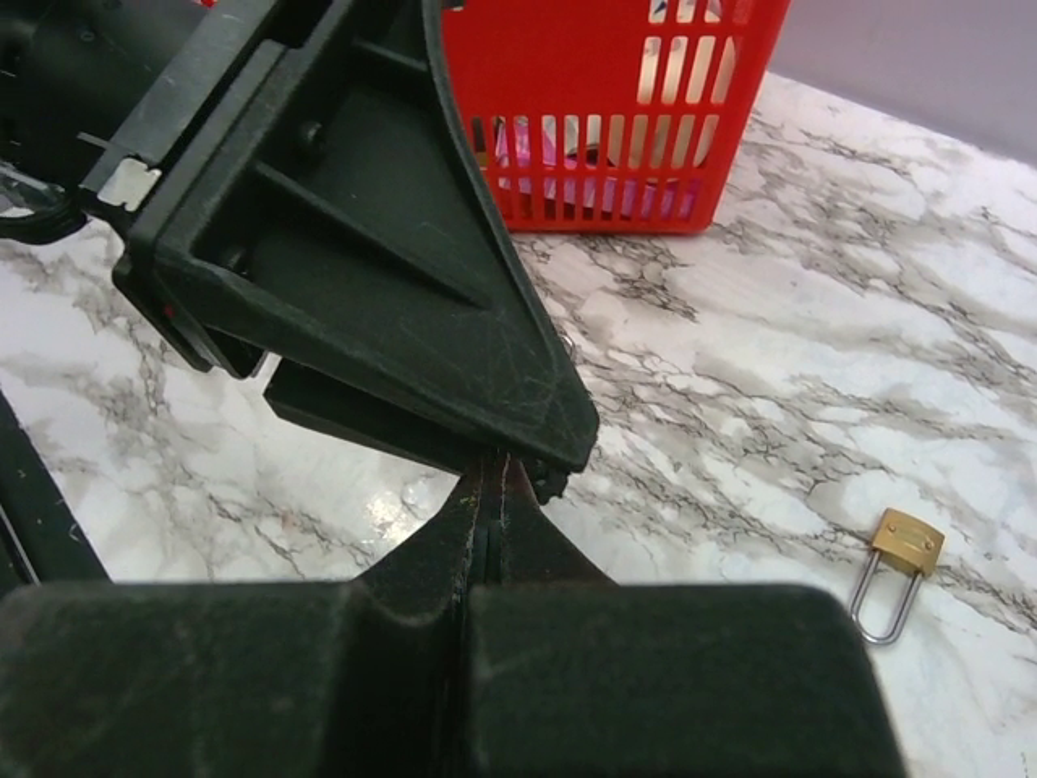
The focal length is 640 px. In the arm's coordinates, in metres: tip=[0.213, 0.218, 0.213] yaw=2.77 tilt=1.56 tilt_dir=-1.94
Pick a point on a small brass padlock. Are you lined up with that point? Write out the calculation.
Small brass padlock: pixel (904, 542)
Where the gripper would land, going straight down: (496, 476)
Error right in the picture ≈ 0.192 m
Error up in the picture ≈ 0.066 m (measured in the arm's xy plane; from this camera angle, the point appears below the landing spot)
Picture right, in the arm's axes = (cos(yaw), sin(yaw)) = (cos(2.77), sin(2.77)) = (-0.932, 0.363)
Picture up, in the arm's axes = (-sin(yaw), cos(yaw)) = (-0.363, -0.932)
Move = error right × picture right + error up × picture up = 0.192 × (-0.932, 0.363) + 0.066 × (-0.363, -0.932) = (-0.203, 0.008) m
Goal = tip + move = (0.213, 0.218) + (-0.203, 0.008) = (0.010, 0.226) m
Length of the move = √((-0.203)² + 0.008²) = 0.203 m
Lined up (within 0.02 m)? 0.203 ≥ 0.02, so no
